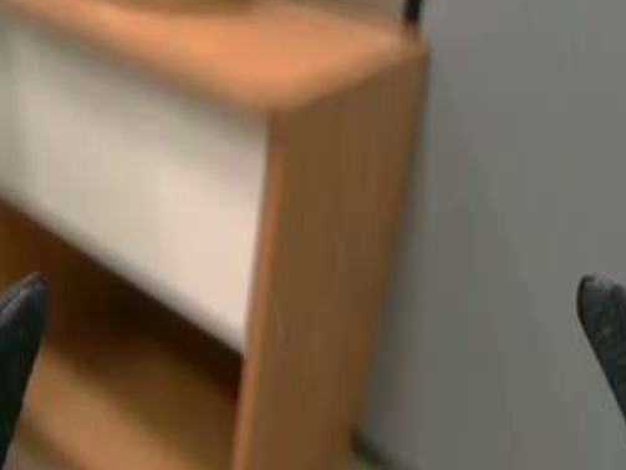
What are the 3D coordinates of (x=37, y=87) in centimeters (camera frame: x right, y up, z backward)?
(-25.6, 10.2, -54.4)

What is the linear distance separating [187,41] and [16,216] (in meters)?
0.333

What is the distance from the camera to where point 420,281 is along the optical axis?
0.752 m

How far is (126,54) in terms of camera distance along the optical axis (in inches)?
18.72

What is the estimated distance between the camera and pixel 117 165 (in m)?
0.522

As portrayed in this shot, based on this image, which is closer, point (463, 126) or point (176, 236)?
point (176, 236)

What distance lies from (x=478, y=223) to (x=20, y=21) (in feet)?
1.646

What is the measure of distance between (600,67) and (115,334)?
2.023 ft

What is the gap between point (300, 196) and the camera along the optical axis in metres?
0.481

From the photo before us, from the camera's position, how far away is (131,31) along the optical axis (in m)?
0.480

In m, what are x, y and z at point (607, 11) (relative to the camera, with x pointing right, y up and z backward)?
(0.277, 0.157, -0.606)

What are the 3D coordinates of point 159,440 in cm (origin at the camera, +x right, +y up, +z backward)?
(-18.1, -18.1, -68.3)

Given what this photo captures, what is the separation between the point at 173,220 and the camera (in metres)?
0.507

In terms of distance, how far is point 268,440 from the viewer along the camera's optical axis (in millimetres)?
552

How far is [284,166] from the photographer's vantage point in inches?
17.48

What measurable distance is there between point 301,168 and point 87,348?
43.4 cm

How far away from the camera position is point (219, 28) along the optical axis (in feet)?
1.733

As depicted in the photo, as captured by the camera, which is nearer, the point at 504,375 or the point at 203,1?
the point at 203,1

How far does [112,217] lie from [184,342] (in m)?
0.310

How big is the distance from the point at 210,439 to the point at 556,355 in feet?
1.325
